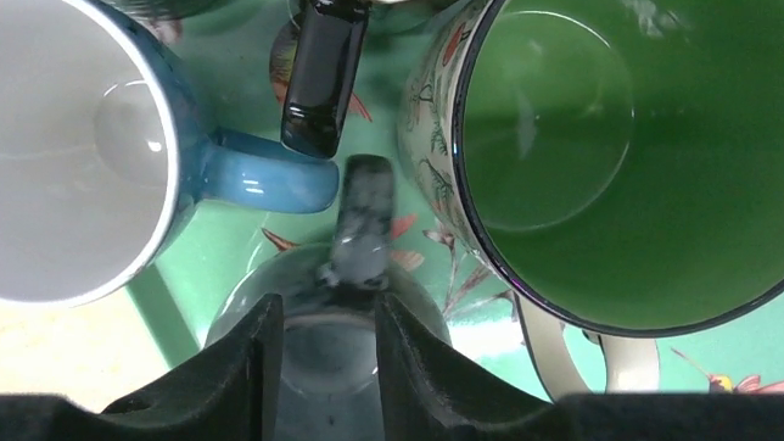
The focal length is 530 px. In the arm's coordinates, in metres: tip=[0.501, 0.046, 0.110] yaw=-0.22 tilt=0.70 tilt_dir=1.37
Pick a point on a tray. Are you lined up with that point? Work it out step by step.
Tray: at (774, 346)
Where the gripper would land, going straight down: (330, 289)
Error right in the picture: about 0.212 m
Error up in the picture: about -0.051 m
Picture right, in the arm's axes = (cos(yaw), sin(yaw)) = (cos(-0.22), sin(-0.22)) = (0.976, -0.218)
Picture up, in the arm's axes = (-sin(yaw), cos(yaw)) = (0.218, 0.976)
Move = error right * picture right + error up * picture up = 0.212 * (0.976, -0.218) + (-0.051) * (0.218, 0.976) = (0.196, -0.096) m
New position = tip + move = (0.501, 0.046) + (0.196, -0.096) = (0.697, -0.050) m
Length of the move = sqrt(0.196^2 + (-0.096)^2) = 0.218 m
Lined up (within 0.02 m)? 0.218 >= 0.02, so no
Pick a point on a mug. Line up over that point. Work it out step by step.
Mug: at (35, 143)
Where the gripper would land, going straight down: (330, 289)
Error right in the picture: about -0.093 m
Error up in the picture: about 0.044 m
Picture right, in the arm's axes = (cos(yaw), sin(yaw)) = (cos(-0.22), sin(-0.22)) = (0.976, -0.218)
Picture up, in the arm's axes = (-sin(yaw), cos(yaw)) = (0.218, 0.976)
Move = error right * picture right + error up * picture up = -0.093 * (0.976, -0.218) + 0.044 * (0.218, 0.976) = (-0.081, 0.063) m
New position = tip + move = (0.501, 0.046) + (-0.081, 0.063) = (0.420, 0.109) m
Length of the move = sqrt((-0.081)^2 + 0.063^2) = 0.103 m
Already lined up (within 0.02 m)? 0.103 >= 0.02, so no
